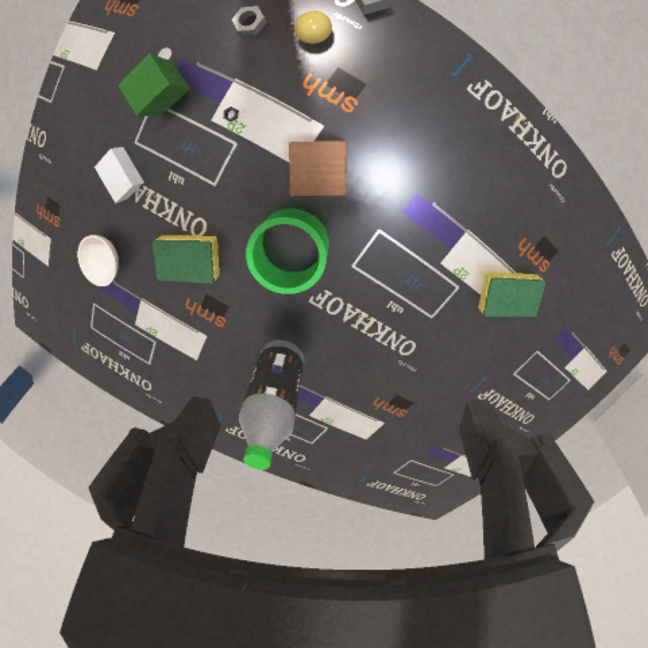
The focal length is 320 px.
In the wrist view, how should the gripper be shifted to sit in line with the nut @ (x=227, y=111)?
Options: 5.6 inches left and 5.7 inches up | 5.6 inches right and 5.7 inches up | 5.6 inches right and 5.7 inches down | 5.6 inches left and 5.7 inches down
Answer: 5.6 inches left and 5.7 inches up
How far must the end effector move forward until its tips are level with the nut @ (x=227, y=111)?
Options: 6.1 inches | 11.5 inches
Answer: 11.5 inches
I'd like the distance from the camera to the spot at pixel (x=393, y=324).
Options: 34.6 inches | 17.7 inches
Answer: 17.7 inches
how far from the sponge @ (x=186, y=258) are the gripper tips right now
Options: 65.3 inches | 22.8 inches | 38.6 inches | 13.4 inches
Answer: 13.4 inches
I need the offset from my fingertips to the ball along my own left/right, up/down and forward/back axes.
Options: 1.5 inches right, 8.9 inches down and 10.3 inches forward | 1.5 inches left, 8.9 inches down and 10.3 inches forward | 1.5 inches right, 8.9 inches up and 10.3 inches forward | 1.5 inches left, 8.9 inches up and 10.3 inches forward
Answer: 1.5 inches left, 8.9 inches up and 10.3 inches forward
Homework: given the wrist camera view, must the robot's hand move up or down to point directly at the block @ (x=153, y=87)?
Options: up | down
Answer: up
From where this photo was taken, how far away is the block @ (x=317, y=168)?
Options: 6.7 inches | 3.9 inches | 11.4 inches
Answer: 11.4 inches
